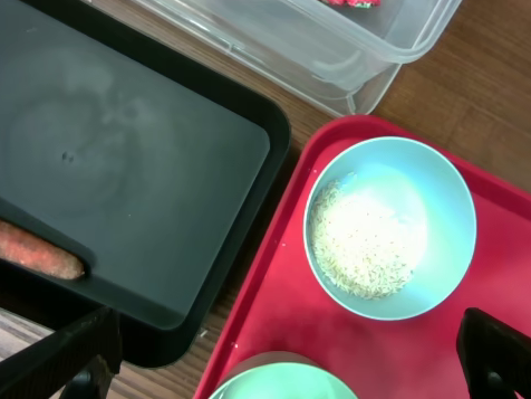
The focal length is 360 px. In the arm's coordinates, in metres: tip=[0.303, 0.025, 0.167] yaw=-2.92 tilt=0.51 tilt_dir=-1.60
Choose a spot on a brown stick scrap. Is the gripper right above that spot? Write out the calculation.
Brown stick scrap: pixel (2, 234)
Spot straight below the gripper: (258, 254)
Error right in the image ≈ -0.162 m
Error up in the image ≈ 0.013 m
Image right, in the arm's axes = (cos(yaw), sin(yaw)) = (cos(-2.92), sin(-2.92)) = (-0.976, -0.220)
Image up, in the arm's axes = (-sin(yaw), cos(yaw)) = (0.220, -0.976)
Move = error right × image right + error up × image up = -0.162 × (-0.976, -0.220) + 0.013 × (0.220, -0.976) = (0.161, 0.023) m
Goal = tip + move = (0.303, 0.025) + (0.161, 0.023) = (0.464, 0.048) m
Distance to move = √(0.161² + 0.023²) = 0.163 m
Lined up (within 0.02 m)? 0.163 ≥ 0.02, so no
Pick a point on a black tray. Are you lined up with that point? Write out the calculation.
Black tray: pixel (103, 142)
Spot straight below the gripper: (258, 254)
Error right in the image ≈ -0.110 m
Error up in the image ≈ 0.076 m
Image right, in the arm's axes = (cos(yaw), sin(yaw)) = (cos(-2.92), sin(-2.92)) = (-0.976, -0.220)
Image up, in the arm's axes = (-sin(yaw), cos(yaw)) = (0.220, -0.976)
Move = error right × image right + error up × image up = -0.110 × (-0.976, -0.220) + 0.076 × (0.220, -0.976) = (0.124, -0.050) m
Goal = tip + move = (0.303, 0.025) + (0.124, -0.050) = (0.427, -0.025) m
Distance to move = √(0.124² + (-0.050)²) = 0.134 m
Lined up (within 0.02 m)? 0.134 ≥ 0.02, so no
